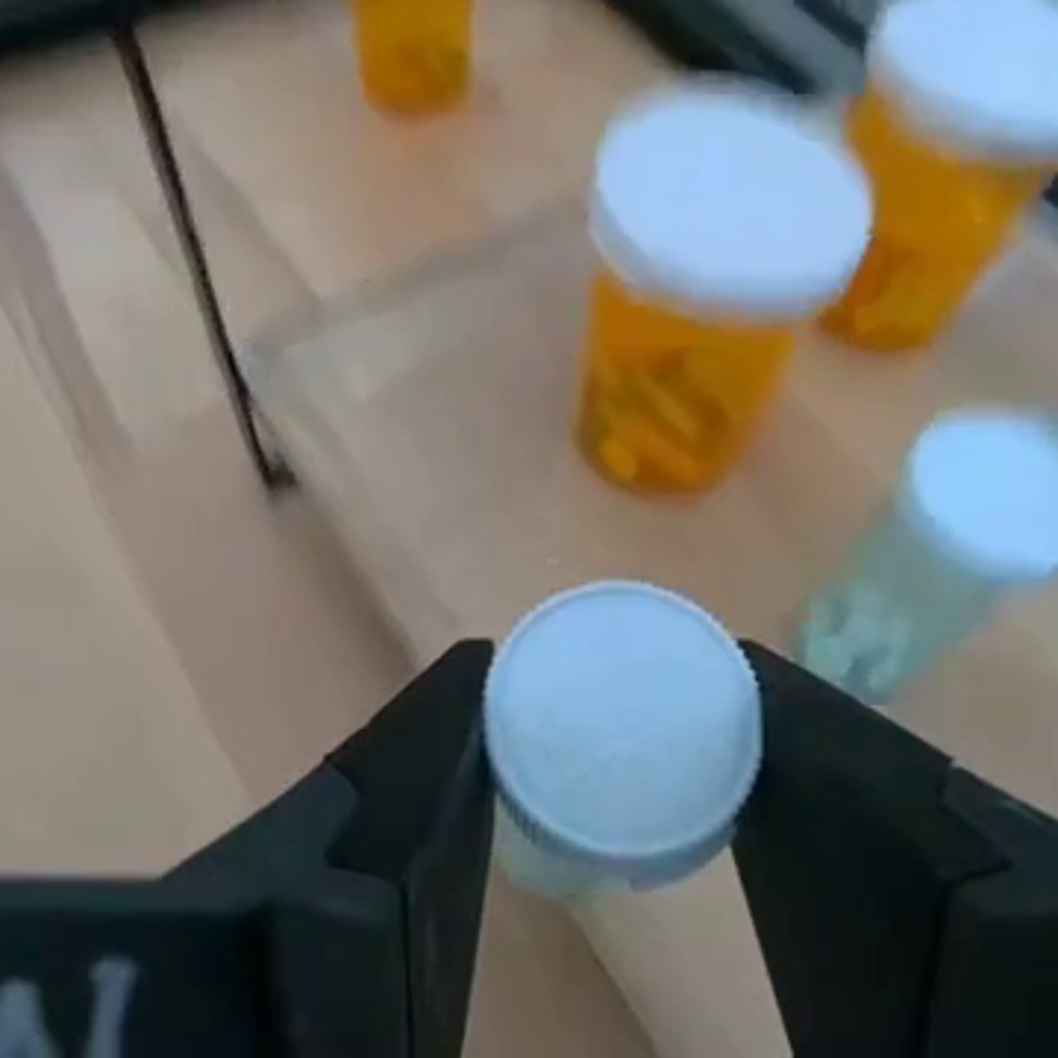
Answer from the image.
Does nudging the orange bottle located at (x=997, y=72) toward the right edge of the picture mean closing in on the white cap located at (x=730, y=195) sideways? No.
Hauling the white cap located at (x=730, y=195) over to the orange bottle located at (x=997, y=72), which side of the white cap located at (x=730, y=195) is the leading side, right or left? Right.
